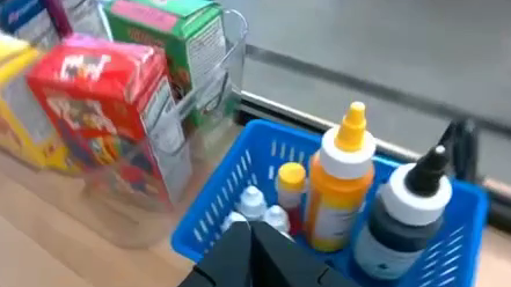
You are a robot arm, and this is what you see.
Distance from the jaw tips to the green box at pixel 173,41 along the approach axis?
A. 24 centimeters
B. 10 centimeters
C. 15 centimeters
D. 37 centimeters
Answer:
C
Determine, in the wrist camera frame, whether the TCP must shift up or down to point straight at the green box at pixel 173,41.
A. up
B. down
Answer:
A
Whether the blue bin at pixel 453,221 is to the gripper's right.
A. Yes
B. No
Answer:
A
Along the line the hand is pointing, how far ahead of the fingertips does the blue bin at pixel 453,221 lie?
A. 8 centimeters
B. 12 centimeters
Answer:
B
Left or right of the gripper: the green box at pixel 173,41?
A. left
B. right
Answer:
A
